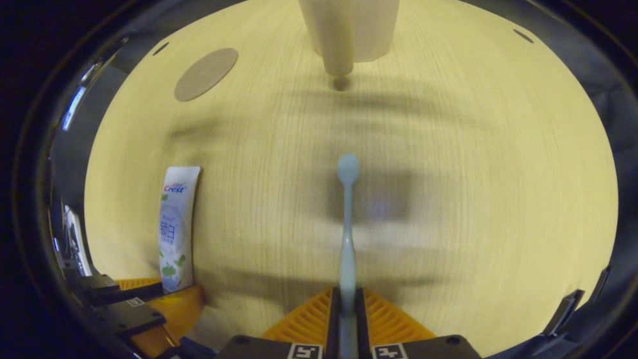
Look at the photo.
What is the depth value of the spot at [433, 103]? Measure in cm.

About 14.7cm.

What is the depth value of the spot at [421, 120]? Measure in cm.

About 14.6cm.

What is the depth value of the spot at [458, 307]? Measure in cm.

About 10.9cm.

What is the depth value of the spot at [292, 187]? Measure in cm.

About 15.1cm.

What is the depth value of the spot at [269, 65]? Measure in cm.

About 18.4cm.

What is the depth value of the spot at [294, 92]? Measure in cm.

About 16.9cm.

